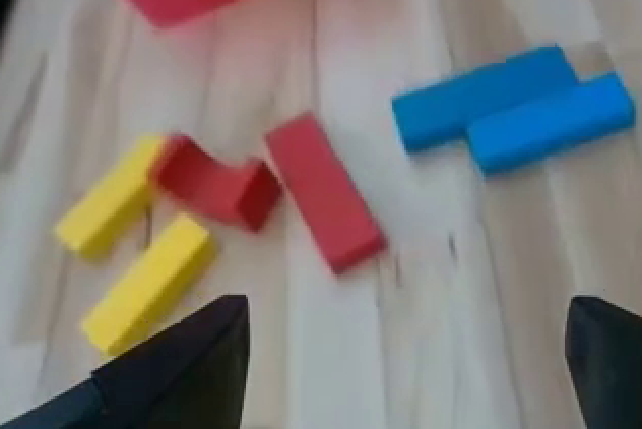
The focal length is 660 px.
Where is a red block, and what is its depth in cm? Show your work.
Pixel: (313, 173)
Edges: (299, 206), (349, 178)
Span in the image = √((349 − 299)² + (206 − 178)²) = 57 px
True span ≈ 2.8 cm
Distance from the camera = focal length × true span / span in the image = 660 × 2.8 / 57 = 32.4 cm
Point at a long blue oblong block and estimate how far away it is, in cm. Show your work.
Pixel: (575, 116)
Edges: (471, 153), (630, 96)
Span in the image = √((630 − 471)² + (153 − 96)²) = 169 px
True span ≈ 7.8 cm
Distance from the camera = focal length × true span / span in the image = 660 × 7.8 / 169 = 30.5 cm
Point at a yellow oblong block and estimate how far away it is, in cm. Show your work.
Pixel: (120, 324)
Edges: (97, 348), (205, 228)
Span in the image = √((205 − 97)² + (348 − 228)²) = 161 px
True span ≈ 7.6 cm
Distance from the camera = focal length × true span / span in the image = 660 × 7.6 / 161 = 31.2 cm
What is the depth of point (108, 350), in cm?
31.3
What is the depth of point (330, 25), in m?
0.404
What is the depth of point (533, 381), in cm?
26.9
